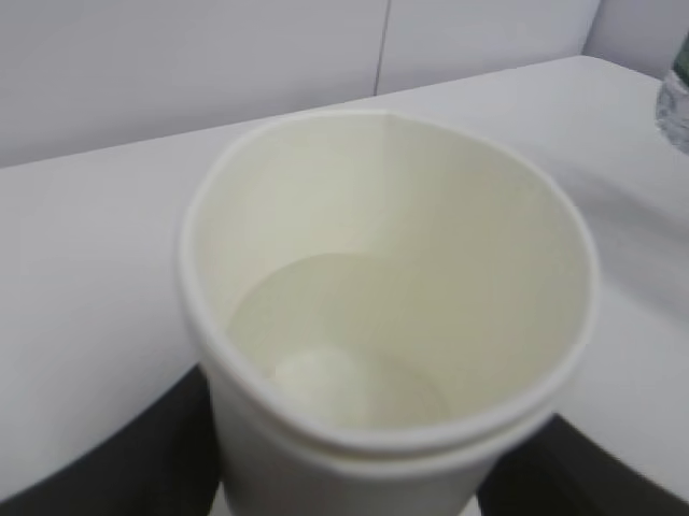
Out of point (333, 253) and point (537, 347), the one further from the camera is point (333, 253).
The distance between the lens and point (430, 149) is 0.11 m.
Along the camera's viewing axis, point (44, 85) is 0.29 m out.
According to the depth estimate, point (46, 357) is 0.19 m from the camera.
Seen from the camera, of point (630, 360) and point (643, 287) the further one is point (643, 287).
